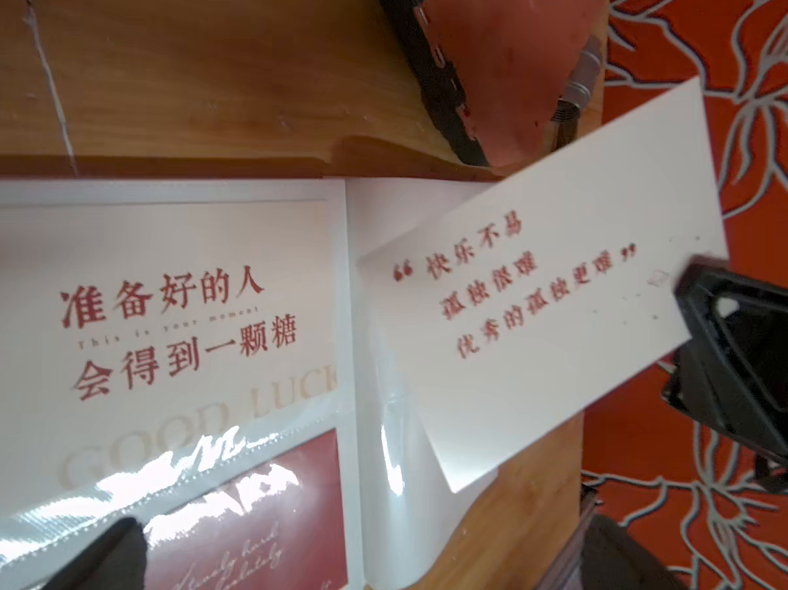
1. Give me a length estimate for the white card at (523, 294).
15.4 cm.
